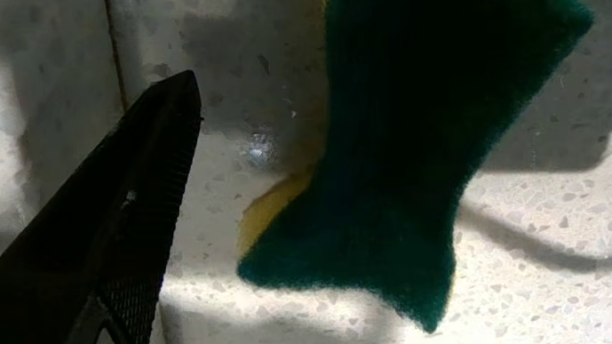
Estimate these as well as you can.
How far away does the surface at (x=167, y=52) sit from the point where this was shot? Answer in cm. 12.7 cm.
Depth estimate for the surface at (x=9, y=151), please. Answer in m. 0.100 m.
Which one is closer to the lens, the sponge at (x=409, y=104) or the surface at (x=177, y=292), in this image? The sponge at (x=409, y=104).
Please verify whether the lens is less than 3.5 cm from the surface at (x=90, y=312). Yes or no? No.
